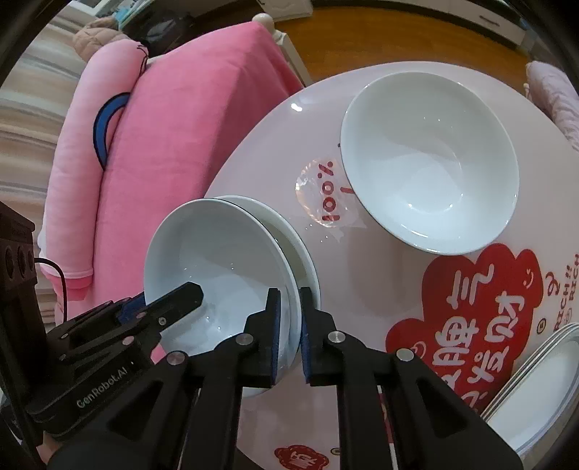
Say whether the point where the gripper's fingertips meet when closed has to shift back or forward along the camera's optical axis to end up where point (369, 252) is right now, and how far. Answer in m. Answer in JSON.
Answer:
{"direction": "forward", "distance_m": 0.039}

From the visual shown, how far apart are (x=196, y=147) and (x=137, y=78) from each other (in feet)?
1.906

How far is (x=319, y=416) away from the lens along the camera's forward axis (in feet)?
0.577

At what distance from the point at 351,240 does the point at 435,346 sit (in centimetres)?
12.2

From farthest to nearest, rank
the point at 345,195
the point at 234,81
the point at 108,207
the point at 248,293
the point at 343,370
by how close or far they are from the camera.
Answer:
the point at 108,207
the point at 234,81
the point at 345,195
the point at 248,293
the point at 343,370

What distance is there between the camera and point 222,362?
0.066m

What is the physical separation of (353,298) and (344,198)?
0.082 m

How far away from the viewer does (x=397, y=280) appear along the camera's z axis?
160 millimetres

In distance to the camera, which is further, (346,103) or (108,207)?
(108,207)

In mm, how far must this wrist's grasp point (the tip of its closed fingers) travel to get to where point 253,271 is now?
30

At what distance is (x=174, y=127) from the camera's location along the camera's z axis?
17.50 inches

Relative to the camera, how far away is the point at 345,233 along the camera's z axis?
17.6cm

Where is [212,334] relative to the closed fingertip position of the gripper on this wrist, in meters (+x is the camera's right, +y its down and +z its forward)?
(-0.057, 0.037, 0.023)

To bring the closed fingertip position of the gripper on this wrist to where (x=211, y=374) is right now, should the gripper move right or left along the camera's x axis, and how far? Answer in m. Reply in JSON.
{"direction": "left", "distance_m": 0.025}

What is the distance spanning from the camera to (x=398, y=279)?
15.9cm

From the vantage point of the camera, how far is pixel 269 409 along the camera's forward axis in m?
0.196

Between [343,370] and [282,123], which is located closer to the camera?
[343,370]

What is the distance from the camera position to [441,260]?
0.146 meters

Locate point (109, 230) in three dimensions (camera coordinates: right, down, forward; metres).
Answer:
(-0.581, -0.028, 0.565)

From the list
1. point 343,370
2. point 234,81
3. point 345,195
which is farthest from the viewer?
point 234,81

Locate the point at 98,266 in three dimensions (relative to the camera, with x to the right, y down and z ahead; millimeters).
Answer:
(-706, 105, 615)

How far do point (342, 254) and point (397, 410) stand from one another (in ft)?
0.445

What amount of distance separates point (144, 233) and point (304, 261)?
50.2 cm

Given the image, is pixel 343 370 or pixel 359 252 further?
pixel 359 252

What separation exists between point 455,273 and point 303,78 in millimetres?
819

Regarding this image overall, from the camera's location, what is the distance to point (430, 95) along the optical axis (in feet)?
0.334

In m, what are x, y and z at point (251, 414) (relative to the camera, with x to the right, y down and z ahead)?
(-0.041, 0.211, 0.203)
